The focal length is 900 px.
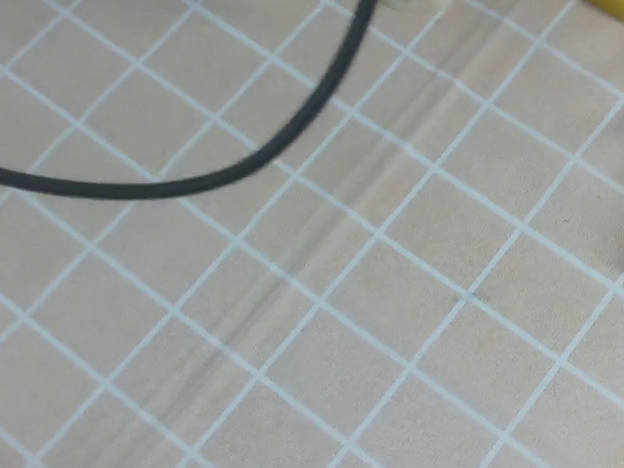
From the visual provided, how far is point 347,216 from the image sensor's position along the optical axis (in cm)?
40.5

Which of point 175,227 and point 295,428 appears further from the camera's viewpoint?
point 175,227

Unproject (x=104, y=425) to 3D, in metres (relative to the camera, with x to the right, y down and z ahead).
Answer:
(-0.084, 0.079, 0.383)

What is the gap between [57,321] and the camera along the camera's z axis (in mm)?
406

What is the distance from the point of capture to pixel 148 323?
399 millimetres

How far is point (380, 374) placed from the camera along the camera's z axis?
0.373 m

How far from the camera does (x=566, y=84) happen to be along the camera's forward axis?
1.361ft

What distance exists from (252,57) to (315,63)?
1.20 inches

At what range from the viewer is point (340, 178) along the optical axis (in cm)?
41.3

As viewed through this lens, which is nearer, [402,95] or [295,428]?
[295,428]

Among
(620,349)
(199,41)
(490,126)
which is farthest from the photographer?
(199,41)

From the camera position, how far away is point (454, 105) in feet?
1.377

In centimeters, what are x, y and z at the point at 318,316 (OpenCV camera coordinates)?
(0.3, 3.5, 38.8)

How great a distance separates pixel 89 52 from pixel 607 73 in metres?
0.246

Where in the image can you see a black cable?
[134,187]

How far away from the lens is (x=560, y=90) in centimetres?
41.4

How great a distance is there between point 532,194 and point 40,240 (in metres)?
0.218

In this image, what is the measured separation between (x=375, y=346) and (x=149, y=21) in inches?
7.89
